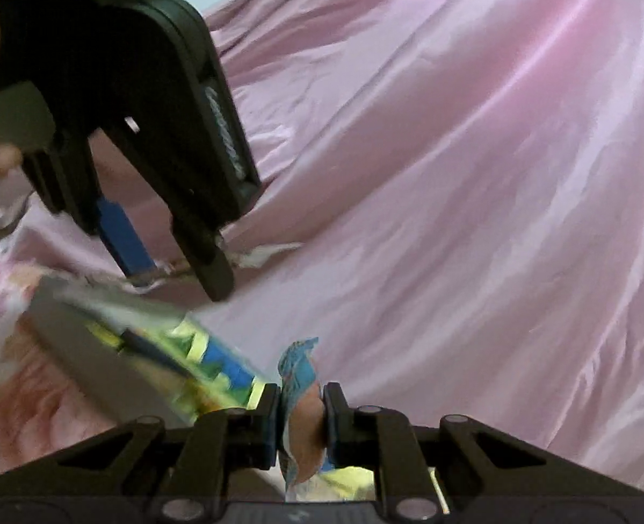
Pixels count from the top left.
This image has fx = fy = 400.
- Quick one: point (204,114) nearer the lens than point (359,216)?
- Yes
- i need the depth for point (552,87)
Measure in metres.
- 0.559 m from the camera.
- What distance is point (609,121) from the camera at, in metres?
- That's 0.487 m.
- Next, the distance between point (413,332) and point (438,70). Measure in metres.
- It's about 0.359 m.
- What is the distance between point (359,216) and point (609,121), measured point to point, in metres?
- 0.450 m or so.
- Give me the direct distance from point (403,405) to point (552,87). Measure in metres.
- I get 0.579 m.
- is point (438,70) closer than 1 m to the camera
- Yes
